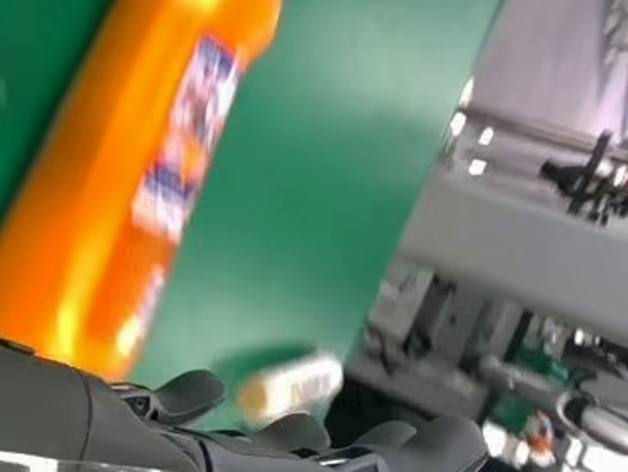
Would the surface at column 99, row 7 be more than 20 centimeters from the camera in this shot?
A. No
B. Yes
B.
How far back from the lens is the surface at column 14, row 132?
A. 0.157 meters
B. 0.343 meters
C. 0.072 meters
B.
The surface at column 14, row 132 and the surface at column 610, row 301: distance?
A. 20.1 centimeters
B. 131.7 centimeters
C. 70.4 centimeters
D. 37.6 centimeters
B.
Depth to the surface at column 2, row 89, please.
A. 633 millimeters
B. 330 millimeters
B.
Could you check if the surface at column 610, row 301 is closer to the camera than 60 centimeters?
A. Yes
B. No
B.
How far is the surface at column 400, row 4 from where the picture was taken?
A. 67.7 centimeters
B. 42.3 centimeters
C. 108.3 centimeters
A.
